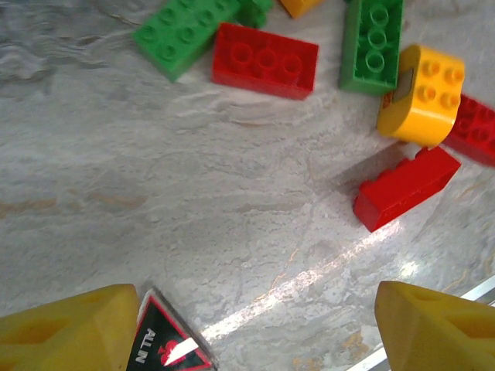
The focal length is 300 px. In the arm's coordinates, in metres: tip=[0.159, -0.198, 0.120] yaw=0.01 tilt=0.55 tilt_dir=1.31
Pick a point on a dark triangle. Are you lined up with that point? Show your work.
Dark triangle: pixel (166, 343)
Spot straight below the gripper: (229, 253)
Gap right in the image ~ -0.040 m
Gap up in the image ~ -0.053 m
Image right, in the arm's axes = (cos(yaw), sin(yaw)) = (cos(0.01), sin(0.01)) = (1.000, 0.010)
Image up, in the arm's axes = (-sin(yaw), cos(yaw)) = (-0.010, 1.000)
Move = gap right * image right + gap up * image up = -0.040 * (1.000, 0.010) + (-0.053) * (-0.010, 1.000) = (-0.039, -0.053) m
Target = tip + move = (0.159, -0.198) + (-0.039, -0.053) = (0.120, -0.251) m
Length of the move = sqrt((-0.039)**2 + (-0.053)**2) = 0.066 m
Lined up (within 0.02 m)? 0.066 >= 0.02, so no
